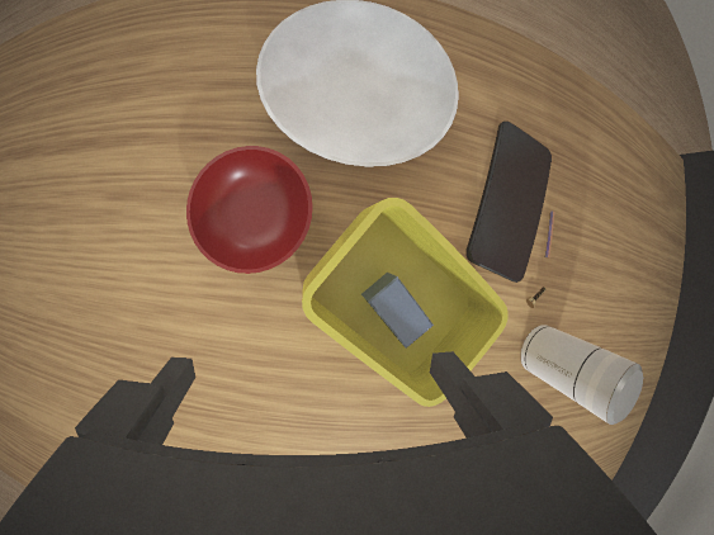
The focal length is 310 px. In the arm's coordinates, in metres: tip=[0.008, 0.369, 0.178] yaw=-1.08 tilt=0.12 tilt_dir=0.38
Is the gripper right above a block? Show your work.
Block: at (397, 308)
Where the gripper would land: (309, 306)
Offset right in the picture ≈ 0.065 m
Offset up in the picture ≈ 0.004 m
Picture right, in the arm's axes = (cos(yaw), sin(yaw)) = (cos(-1.08), sin(-1.08)) = (0.471, -0.882)
Picture up, in the arm's axes = (-sin(yaw), cos(yaw)) = (0.882, 0.471)
Move = offset right × picture right + offset up × picture up = 0.065 × (0.471, -0.882) + 0.004 × (0.882, 0.471) = (0.034, -0.055) m
Target = tip + move = (0.008, 0.369) + (0.034, -0.055) = (0.042, 0.314) m
Length of the move = √(0.034² + (-0.055)²) = 0.065 m
Lined up (within 0.02 m)? 0.065 ≥ 0.02, so no
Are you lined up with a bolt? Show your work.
Bolt: at (537, 296)
Where the gripper would land: (309, 306)
Offset right in the picture ≈ 0.227 m
Offset up in the picture ≈ 0.003 m
Picture right, in the arm's axes = (cos(yaw), sin(yaw)) = (cos(-1.08), sin(-1.08)) = (0.471, -0.882)
Picture up, in the arm's axes = (-sin(yaw), cos(yaw)) = (0.882, 0.471)
Move = offset right × picture right + offset up × picture up = 0.227 × (0.471, -0.882) + 0.003 × (0.882, 0.471) = (0.110, -0.199) m
Target = tip + move = (0.008, 0.369) + (0.110, -0.199) = (0.118, 0.170) m
Length of the move = √(0.110² + (-0.199)²) = 0.227 m
Lined up (within 0.02 m)? 0.227 ≥ 0.02, so no
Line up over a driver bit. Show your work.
Driver bit: at (549, 235)
Where the gripper would land: (309, 306)
Offset right in the picture ≈ 0.246 m
Offset up in the picture ≈ 0.065 m
Picture right, in the arm's axes = (cos(yaw), sin(yaw)) = (cos(-1.08), sin(-1.08)) = (0.471, -0.882)
Picture up, in the arm's axes = (-sin(yaw), cos(yaw)) = (0.882, 0.471)
Move = offset right × picture right + offset up × picture up = 0.246 × (0.471, -0.882) + 0.065 × (0.882, 0.471) = (0.173, -0.186) m
Target = tip + move = (0.008, 0.369) + (0.173, -0.186) = (0.181, 0.183) m
Length of the move = √(0.173² + (-0.186)²) = 0.254 m
Lined up already (within 0.02 m)? 0.254 ≥ 0.02, so no
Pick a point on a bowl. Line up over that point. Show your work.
Bowl: at (249, 209)
Where the gripper would land: (309, 306)
Offset right in the picture ≈ -0.047 m
Offset up in the picture ≈ 0.081 m
Picture right, in the arm's axes = (cos(yaw), sin(yaw)) = (cos(-1.08), sin(-1.08)) = (0.471, -0.882)
Picture up, in the arm's axes = (-sin(yaw), cos(yaw)) = (0.882, 0.471)
Move = offset right × picture right + offset up × picture up = -0.047 × (0.471, -0.882) + 0.081 × (0.882, 0.471) = (0.049, 0.080) m
Target = tip + move = (0.008, 0.369) + (0.049, 0.080) = (0.057, 0.449) m
Length of the move = √(0.049² + 0.080²) = 0.094 m
Lined up already (within 0.02 m)? 0.094 ≥ 0.02, so no
